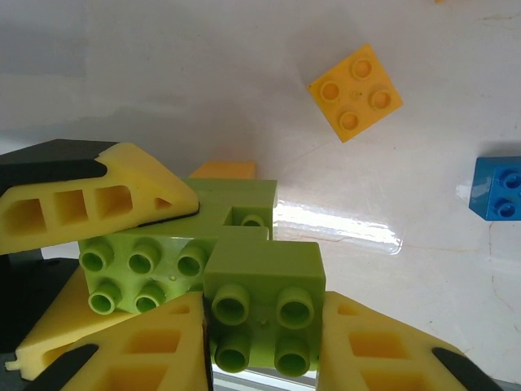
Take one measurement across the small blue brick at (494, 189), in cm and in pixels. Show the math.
Physical span: about 3.4 cm
Edge pixels: (494, 157), (494, 220)
Span in pixels = 220 - 157 = 63 px
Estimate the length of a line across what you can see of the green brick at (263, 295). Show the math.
Physical span: about 3.4 cm
Edge pixels: (260, 367), (266, 241)
Span in pixels = sqrt((266 - 260)^2 + (367 - 241)^2) = 126 px
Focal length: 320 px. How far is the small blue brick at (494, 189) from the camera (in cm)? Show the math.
Depth = focal length * physical span / span in pixels = 320 * 3.4 / 63 = 17.3 cm
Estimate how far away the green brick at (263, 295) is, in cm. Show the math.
Depth = focal length * physical span / span in pixels = 320 * 3.4 / 126 = 8.6 cm
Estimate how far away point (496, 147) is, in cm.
17.9
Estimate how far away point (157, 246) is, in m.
0.103
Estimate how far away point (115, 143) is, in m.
0.120
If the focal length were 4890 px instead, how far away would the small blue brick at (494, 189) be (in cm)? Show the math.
Depth = focal length * physical span / span in pixels = 4890 * 3.4 / 63 = 263.9 cm
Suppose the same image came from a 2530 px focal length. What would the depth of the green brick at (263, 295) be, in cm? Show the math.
Depth = focal length * physical span / span in pixels = 2530 * 3.4 / 126 = 68.3 cm
